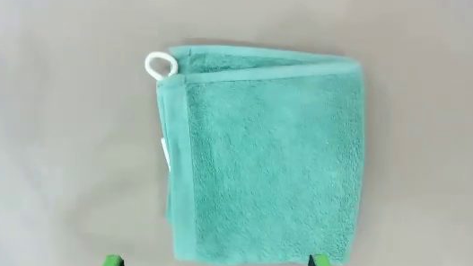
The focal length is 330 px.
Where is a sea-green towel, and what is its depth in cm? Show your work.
Pixel: (266, 153)
Opposite edges: (166, 155), (363, 155)
Size in the image = 363 - 166 = 197 px
Actual size ≈ 17.4 cm
Depth = focal length * actual size / size in the image = 330 * 17.4 / 197 = 29.1 cm
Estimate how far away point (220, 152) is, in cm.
28.9
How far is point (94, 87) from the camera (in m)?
0.319
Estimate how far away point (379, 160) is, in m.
0.253
